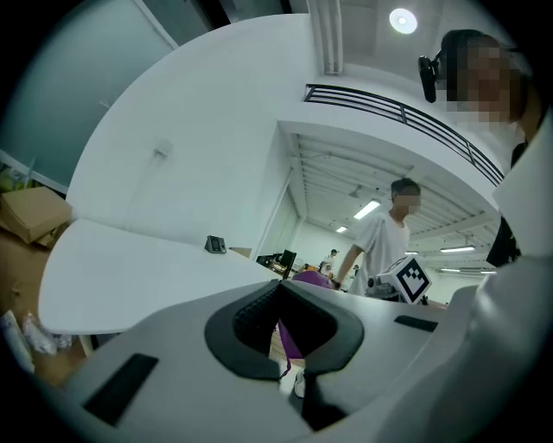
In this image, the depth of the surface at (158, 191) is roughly 0.62m.
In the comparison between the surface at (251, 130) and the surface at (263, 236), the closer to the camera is the surface at (251, 130).
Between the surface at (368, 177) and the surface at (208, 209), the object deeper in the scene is the surface at (368, 177).
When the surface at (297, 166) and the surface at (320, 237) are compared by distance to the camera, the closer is the surface at (297, 166).
